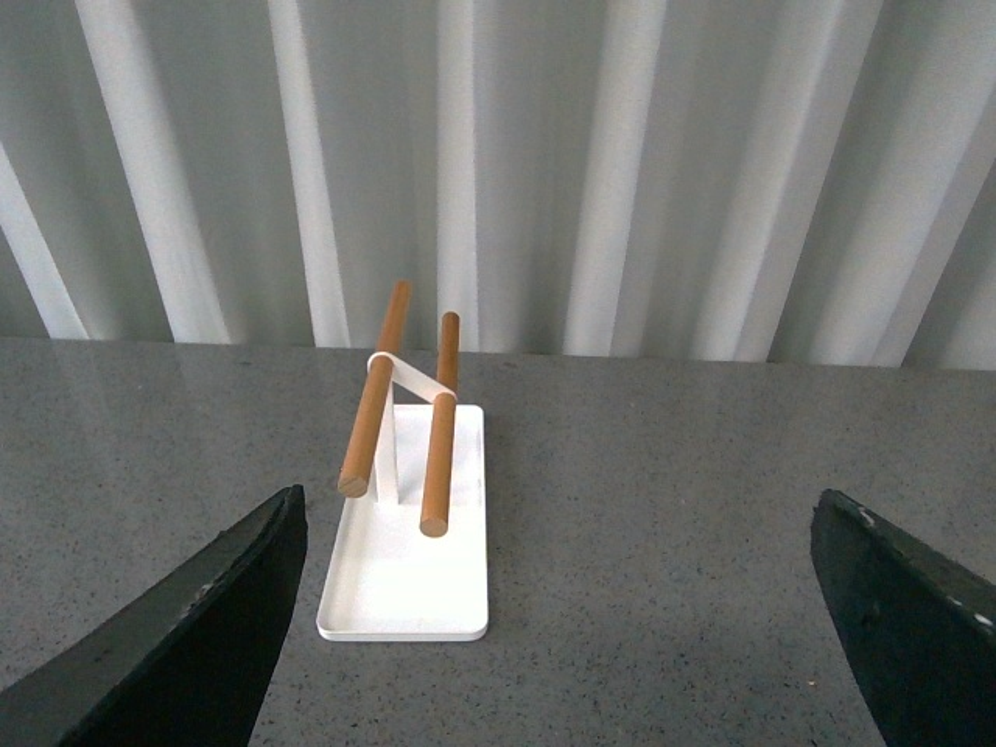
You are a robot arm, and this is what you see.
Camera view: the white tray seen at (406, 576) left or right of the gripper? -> For the white tray seen at (406, 576), it's left.
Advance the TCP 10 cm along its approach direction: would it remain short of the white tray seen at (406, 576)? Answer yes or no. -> Yes
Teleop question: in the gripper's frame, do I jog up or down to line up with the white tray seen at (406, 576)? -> Move down.
